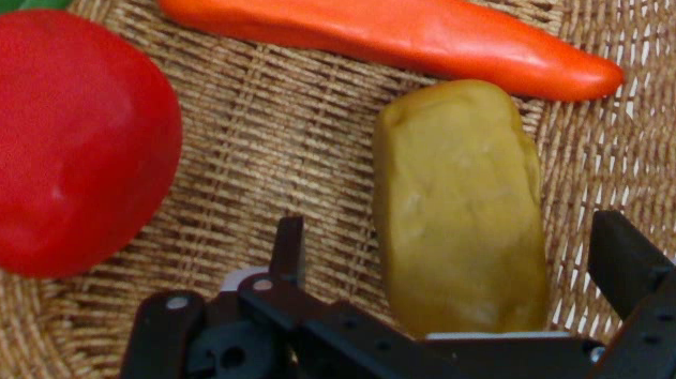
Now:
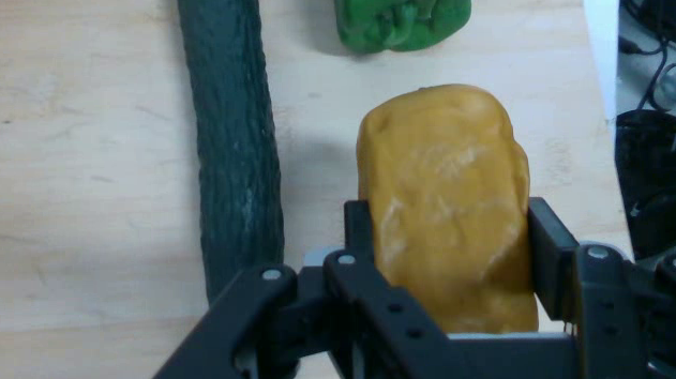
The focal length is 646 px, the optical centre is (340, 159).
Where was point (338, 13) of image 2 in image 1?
out of view
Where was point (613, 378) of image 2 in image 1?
on the gripper
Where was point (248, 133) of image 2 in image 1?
out of view
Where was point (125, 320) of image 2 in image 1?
out of view
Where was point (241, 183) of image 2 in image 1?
out of view
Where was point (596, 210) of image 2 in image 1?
out of view
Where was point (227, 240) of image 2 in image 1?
out of view
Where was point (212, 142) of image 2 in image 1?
out of view
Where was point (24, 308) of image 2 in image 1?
out of view
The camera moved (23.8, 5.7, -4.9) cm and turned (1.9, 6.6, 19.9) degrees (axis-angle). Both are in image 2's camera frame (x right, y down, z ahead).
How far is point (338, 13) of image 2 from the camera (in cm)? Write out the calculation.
Match in image 1: out of view, so can't triangulate
Estimated depth ≈ 31.4 cm
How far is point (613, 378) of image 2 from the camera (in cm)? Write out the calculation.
Match in image 1: it moves with the camera, so can't triangulate
Estimated depth ≈ 9.7 cm
